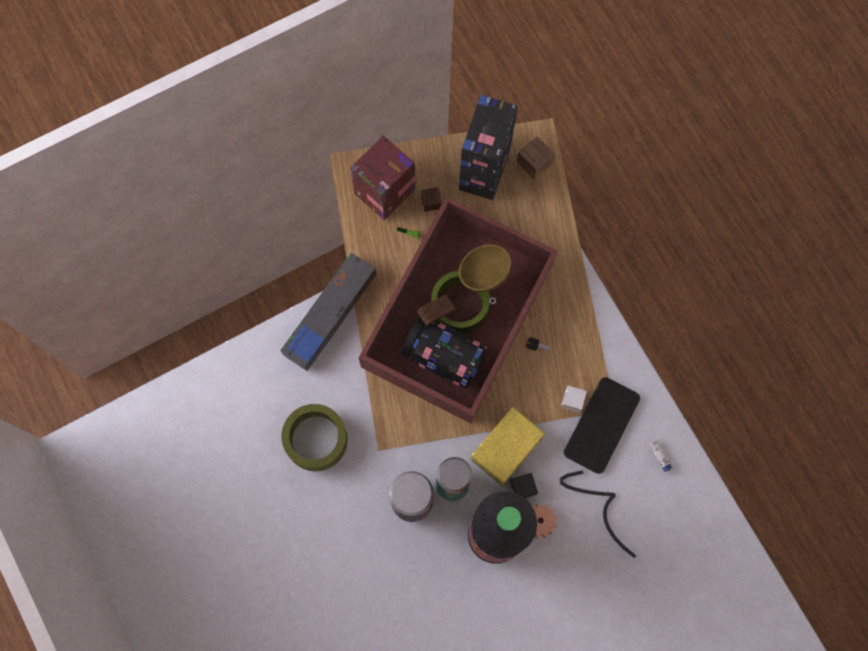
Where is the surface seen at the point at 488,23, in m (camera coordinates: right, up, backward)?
(0.137, 0.759, -2.971)

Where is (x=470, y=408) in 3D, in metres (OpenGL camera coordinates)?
(0.058, -0.132, -1.897)

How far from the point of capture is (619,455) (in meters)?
1.886

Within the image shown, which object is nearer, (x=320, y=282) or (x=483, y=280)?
(x=483, y=280)

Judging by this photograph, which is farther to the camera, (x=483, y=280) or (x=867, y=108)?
(x=867, y=108)

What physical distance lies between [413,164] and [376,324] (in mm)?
260

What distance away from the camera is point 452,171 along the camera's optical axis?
1.999 m

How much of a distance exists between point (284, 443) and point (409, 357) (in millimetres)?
238

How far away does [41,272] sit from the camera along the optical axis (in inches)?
83.26

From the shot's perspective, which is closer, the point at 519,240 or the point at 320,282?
the point at 519,240

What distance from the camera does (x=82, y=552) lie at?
1.805 metres

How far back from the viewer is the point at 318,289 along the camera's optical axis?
279.9 centimetres

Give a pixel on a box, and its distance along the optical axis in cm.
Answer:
(383, 177), 186.6 cm

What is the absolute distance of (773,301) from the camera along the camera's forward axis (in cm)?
280.0

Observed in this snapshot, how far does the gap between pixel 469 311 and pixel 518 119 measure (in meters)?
1.096

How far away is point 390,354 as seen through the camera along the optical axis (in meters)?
1.918

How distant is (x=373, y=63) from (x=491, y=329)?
0.511 meters

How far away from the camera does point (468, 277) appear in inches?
74.54
